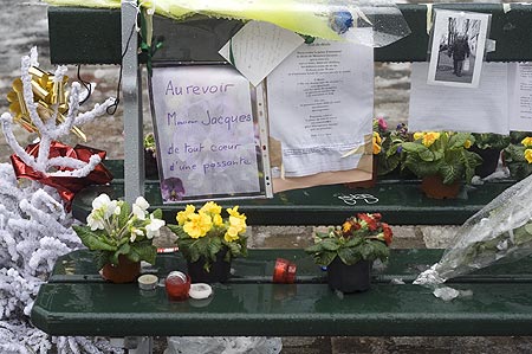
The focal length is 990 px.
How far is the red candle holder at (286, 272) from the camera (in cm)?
303.9
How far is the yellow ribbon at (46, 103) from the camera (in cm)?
365.2
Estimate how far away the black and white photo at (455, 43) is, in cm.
319.3
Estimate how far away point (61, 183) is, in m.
3.60
